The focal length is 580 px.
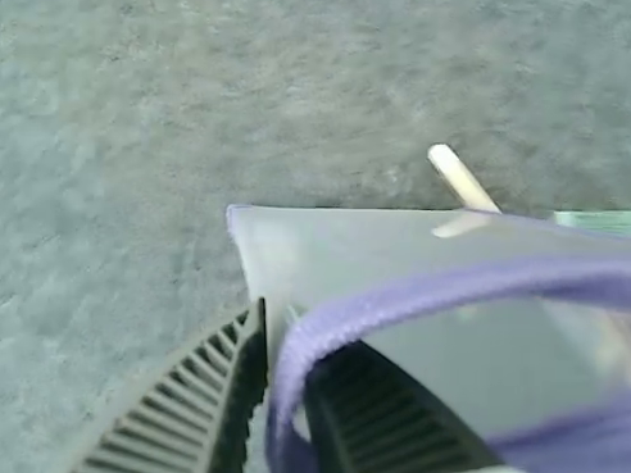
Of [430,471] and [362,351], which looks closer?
[430,471]

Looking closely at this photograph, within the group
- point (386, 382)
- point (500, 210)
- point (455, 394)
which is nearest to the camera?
point (386, 382)

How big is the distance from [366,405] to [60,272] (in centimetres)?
25.1

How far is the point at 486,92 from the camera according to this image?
1.106 feet

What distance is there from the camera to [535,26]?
0.351 metres

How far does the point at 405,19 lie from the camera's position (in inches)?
13.87

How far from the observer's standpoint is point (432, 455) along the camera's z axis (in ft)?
0.279

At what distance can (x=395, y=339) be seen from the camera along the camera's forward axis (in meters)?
0.268

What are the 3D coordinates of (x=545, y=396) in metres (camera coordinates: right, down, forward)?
(0.100, 0.070, 0.255)

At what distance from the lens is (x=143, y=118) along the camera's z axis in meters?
0.331

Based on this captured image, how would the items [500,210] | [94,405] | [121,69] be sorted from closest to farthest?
[94,405], [500,210], [121,69]

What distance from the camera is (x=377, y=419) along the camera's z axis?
93 mm

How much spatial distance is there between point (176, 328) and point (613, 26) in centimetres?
31.1

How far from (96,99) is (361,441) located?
0.301 metres

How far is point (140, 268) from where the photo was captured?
0.305 m

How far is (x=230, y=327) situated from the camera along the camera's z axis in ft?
0.392

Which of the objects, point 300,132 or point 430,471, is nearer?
point 430,471

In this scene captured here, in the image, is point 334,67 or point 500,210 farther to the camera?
point 334,67

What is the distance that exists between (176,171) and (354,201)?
0.330 ft

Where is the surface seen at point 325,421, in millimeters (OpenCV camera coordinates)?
(2, 30, 96)

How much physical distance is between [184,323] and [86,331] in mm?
49

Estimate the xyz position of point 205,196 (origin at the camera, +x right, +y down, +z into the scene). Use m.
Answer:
(-0.060, -0.022, 0.317)

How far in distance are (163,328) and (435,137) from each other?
7.14 inches
